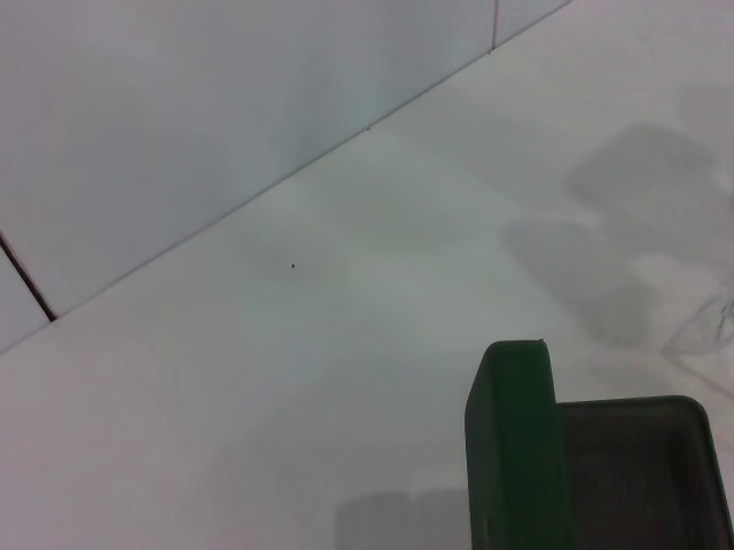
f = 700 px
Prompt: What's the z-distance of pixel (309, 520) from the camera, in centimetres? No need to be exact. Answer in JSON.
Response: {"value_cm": 32}

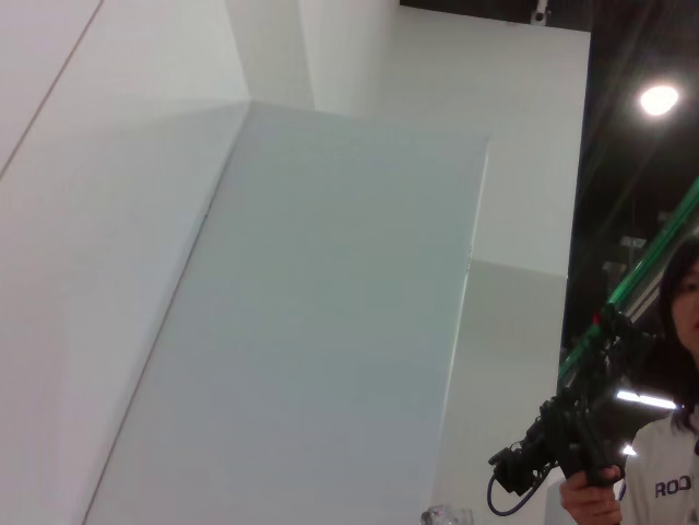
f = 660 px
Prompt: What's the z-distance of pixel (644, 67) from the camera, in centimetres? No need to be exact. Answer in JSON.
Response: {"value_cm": 405}

